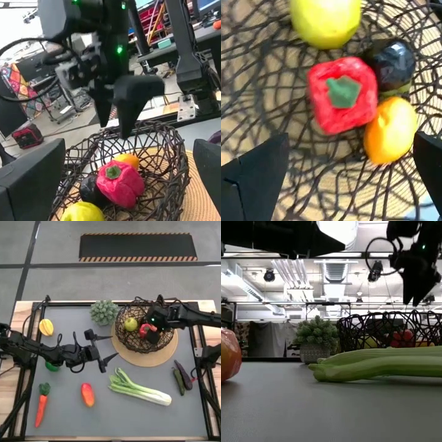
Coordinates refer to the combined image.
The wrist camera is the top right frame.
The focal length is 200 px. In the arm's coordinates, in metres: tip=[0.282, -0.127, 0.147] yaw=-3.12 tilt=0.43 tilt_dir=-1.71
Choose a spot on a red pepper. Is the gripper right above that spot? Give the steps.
Red pepper: at (343, 94)
Spot straight below the gripper: (343, 134)
Gap right in the picture ≈ -0.001 m
Gap up in the picture ≈ 0.034 m
Picture right, in the arm's axes = (cos(yaw), sin(yaw)) = (cos(-3.12), sin(-3.12)) = (-1.000, -0.022)
Picture up, in the arm's axes = (-sin(yaw), cos(yaw)) = (0.022, -1.000)
Move = gap right × picture right + gap up × picture up = -0.001 × (-1.000, -0.022) + 0.034 × (0.022, -1.000) = (0.002, -0.034) m
Goal = tip + move = (0.282, -0.127) + (0.002, -0.034) = (0.284, -0.161) m
Distance to move = √(0.002² + (-0.034)²) = 0.034 m
Lined up (within 0.02 m)? 0.034 ≥ 0.02, so no
